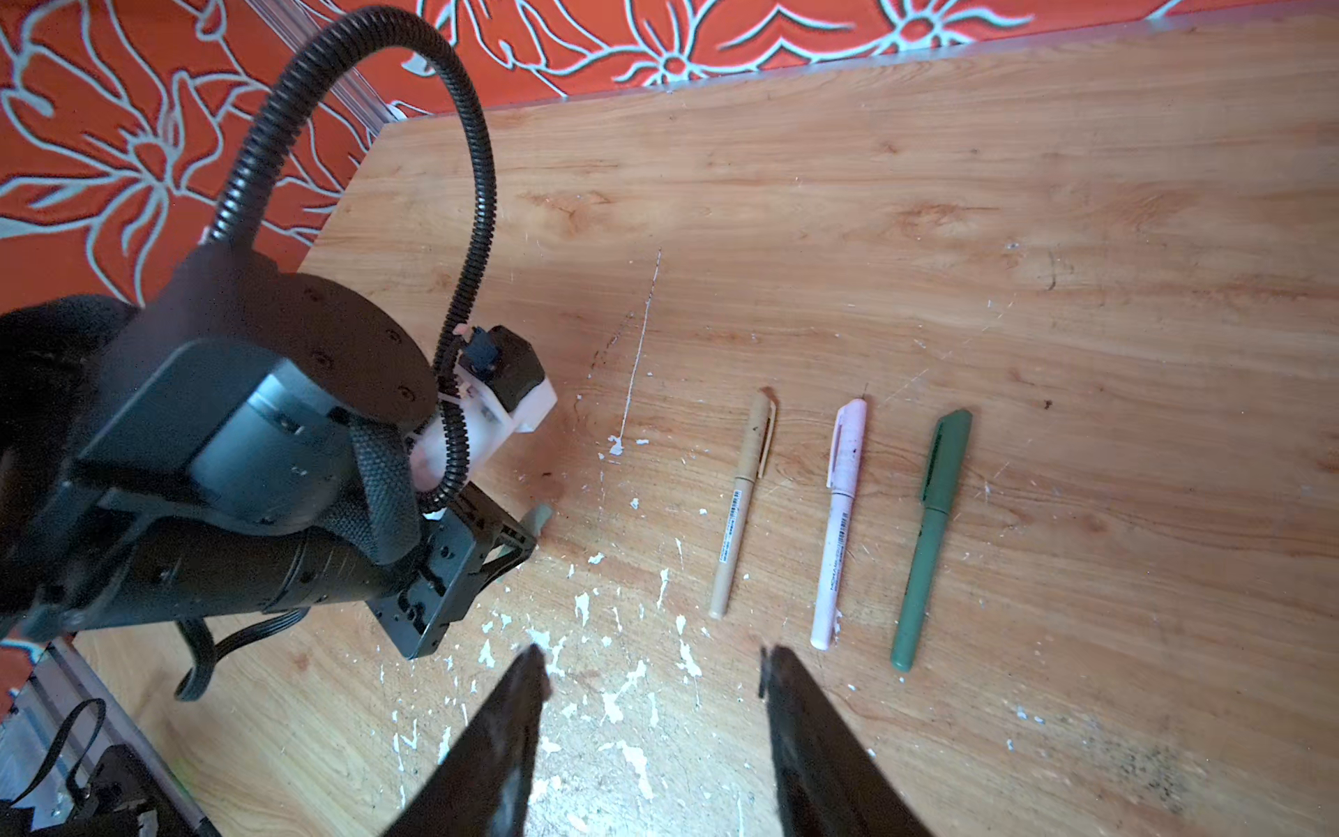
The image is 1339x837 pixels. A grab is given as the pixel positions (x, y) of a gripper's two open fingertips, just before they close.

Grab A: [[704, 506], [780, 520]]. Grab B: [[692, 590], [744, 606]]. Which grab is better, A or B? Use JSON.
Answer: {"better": "A", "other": "slips"}

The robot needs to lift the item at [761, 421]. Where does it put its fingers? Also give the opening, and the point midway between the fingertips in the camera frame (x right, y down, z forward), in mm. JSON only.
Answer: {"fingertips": [[711, 492], [776, 515]], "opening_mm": 44, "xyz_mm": [57, 60, 304]}

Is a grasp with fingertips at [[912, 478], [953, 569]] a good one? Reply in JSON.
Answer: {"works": false, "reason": "slips"}

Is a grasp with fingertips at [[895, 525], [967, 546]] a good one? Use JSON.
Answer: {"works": true}

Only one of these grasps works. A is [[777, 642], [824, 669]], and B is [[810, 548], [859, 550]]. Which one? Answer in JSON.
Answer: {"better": "B", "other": "slips"}

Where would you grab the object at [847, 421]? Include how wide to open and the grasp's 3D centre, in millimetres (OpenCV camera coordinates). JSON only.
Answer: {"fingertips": [[803, 501], [883, 513]], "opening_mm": 44, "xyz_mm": [113, 58, 282]}

